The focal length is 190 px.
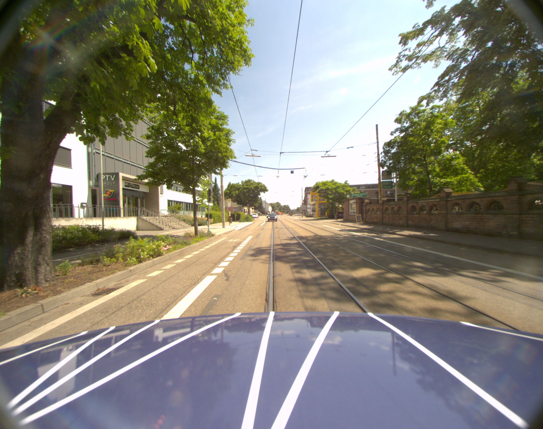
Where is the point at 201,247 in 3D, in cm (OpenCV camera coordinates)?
(-394, 170, 1051)

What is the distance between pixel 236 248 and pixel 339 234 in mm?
8285

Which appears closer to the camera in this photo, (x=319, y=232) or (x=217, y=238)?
(x=217, y=238)

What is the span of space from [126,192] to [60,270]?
62.4ft

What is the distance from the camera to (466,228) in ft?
35.6

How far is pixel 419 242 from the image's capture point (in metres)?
10.6

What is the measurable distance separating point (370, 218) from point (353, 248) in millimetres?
15043

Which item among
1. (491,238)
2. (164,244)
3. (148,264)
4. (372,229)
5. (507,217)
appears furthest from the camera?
(372,229)

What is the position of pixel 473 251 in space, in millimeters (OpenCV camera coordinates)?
(8387, 1431, 7940)

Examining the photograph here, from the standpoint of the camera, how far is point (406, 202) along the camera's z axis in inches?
617

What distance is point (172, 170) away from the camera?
35.8 ft

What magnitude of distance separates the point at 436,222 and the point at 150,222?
923 inches

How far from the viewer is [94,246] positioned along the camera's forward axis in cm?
980

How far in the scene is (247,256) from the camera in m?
7.56

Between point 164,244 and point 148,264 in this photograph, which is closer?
point 148,264

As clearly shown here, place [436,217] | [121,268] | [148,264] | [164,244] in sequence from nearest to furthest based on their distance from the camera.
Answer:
[121,268], [148,264], [164,244], [436,217]

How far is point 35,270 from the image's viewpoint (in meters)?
3.80

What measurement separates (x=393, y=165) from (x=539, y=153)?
7322 millimetres

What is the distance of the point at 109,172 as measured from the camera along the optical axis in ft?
63.0

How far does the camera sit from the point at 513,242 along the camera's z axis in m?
8.41

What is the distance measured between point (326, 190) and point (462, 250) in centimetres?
3574

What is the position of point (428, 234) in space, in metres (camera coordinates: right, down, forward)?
(10.07, 1.14, 12.30)

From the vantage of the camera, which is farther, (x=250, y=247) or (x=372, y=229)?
(x=372, y=229)
